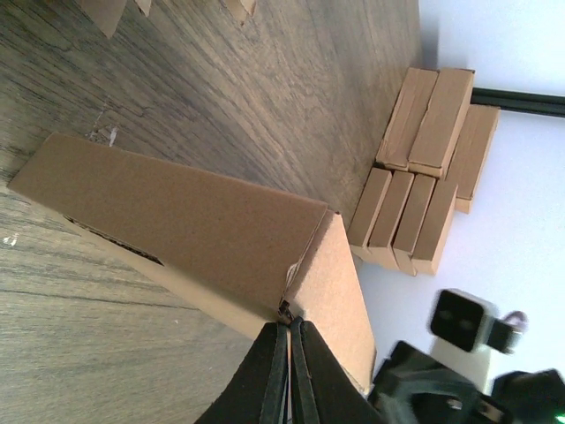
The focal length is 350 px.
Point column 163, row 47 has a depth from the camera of 7.2 in.
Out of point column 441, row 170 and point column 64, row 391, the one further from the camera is point column 441, row 170.
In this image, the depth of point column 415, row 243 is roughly 21.3 in.
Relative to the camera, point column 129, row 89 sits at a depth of 6.8 in.
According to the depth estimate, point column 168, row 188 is 4.3 in from the camera.
